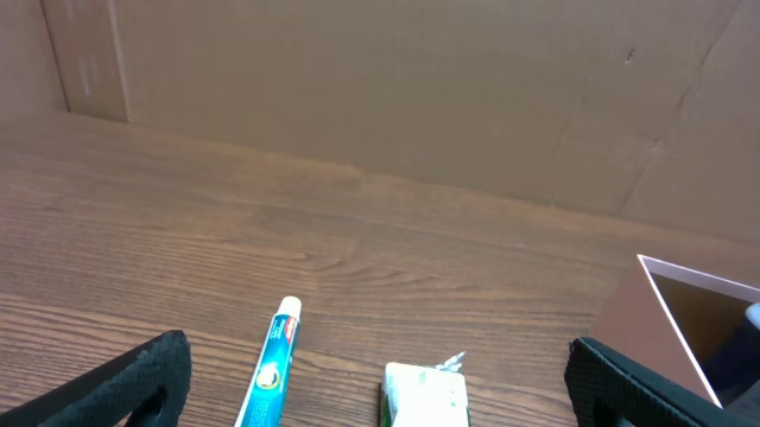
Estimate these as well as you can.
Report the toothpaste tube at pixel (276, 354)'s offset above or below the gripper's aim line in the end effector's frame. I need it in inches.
5.2 inches down
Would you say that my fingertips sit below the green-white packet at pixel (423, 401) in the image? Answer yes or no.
no
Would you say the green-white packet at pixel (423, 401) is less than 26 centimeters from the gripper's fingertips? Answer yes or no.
yes
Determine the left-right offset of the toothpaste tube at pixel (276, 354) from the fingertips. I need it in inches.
2.9 inches to the left
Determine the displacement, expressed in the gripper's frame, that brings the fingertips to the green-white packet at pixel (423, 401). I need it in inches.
1.1 inches to the right, 5.6 inches down and 3.8 inches forward
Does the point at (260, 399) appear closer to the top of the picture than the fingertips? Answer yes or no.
no
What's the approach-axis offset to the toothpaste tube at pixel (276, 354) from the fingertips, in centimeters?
12.7 centimeters
